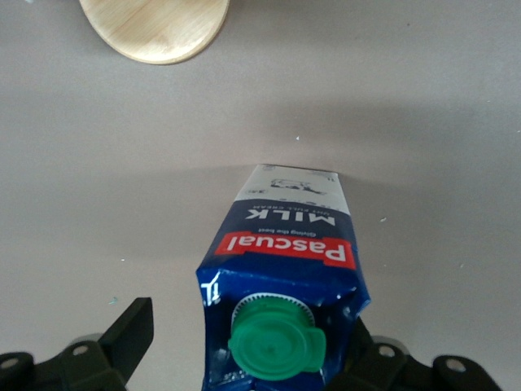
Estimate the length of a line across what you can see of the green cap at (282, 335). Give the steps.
Real span ≈ 3.4 cm
Endpoints: (230, 349), (316, 327)
Span in pixels = sqrt((316 - 230)^2 + (349 - 327)^2) = 89 px
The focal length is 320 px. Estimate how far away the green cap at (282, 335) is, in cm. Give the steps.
Depth = focal length * real span / span in pixels = 320 * 3.4 / 89 = 12.2 cm
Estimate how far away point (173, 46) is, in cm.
25.8
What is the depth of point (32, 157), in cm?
31.1
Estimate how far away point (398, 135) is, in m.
0.280
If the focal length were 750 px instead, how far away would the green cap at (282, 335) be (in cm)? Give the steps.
Depth = focal length * real span / span in pixels = 750 * 3.4 / 89 = 28.7 cm
